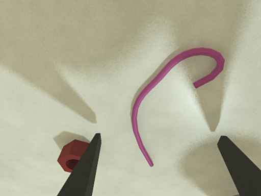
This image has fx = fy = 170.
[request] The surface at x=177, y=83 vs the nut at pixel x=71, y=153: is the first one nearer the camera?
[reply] yes
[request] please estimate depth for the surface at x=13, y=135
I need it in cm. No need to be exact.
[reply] about 13 cm
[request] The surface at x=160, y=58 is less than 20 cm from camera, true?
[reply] yes
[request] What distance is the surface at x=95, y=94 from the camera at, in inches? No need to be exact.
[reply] about 4 in
